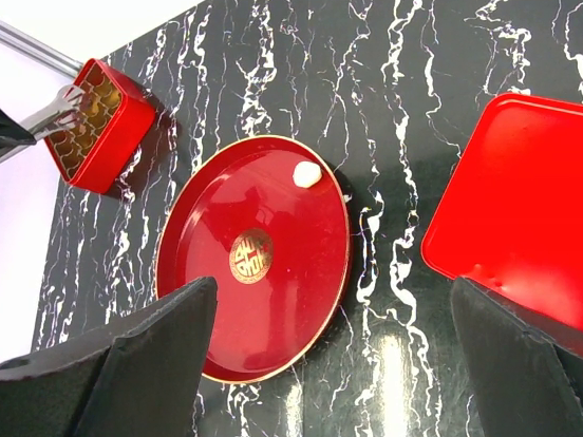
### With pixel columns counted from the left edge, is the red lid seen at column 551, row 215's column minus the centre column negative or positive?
Positive

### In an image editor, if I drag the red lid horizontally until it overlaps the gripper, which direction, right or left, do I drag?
Left

